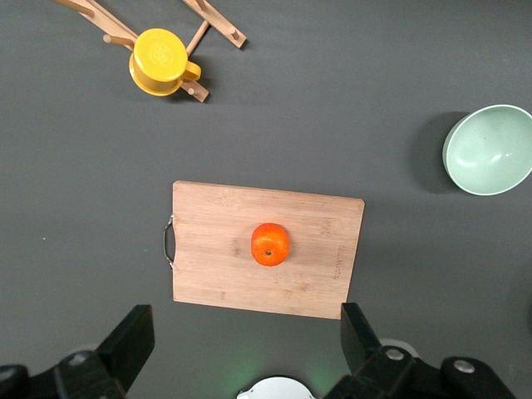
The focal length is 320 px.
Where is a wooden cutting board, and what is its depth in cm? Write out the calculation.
Pixel: (217, 272)
Edge pixels: (175, 241), (353, 259)
Span in the image = √((353 - 175)² + (259 - 241)²) = 179 px
Real span ≈ 32.4 cm
Distance from the camera = focal length · real span / span in the image = 320 · 32.4 / 179 = 57.9 cm
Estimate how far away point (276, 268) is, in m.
0.59
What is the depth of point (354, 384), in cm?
8.4
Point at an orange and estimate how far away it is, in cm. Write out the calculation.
Pixel: (270, 240)
Edge pixels: (270, 223), (270, 265)
Span in the image = 265 - 223 = 42 px
Real span ≈ 7.1 cm
Distance from the camera = focal length · real span / span in the image = 320 · 7.1 / 42 = 54.1 cm
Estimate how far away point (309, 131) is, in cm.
53.1
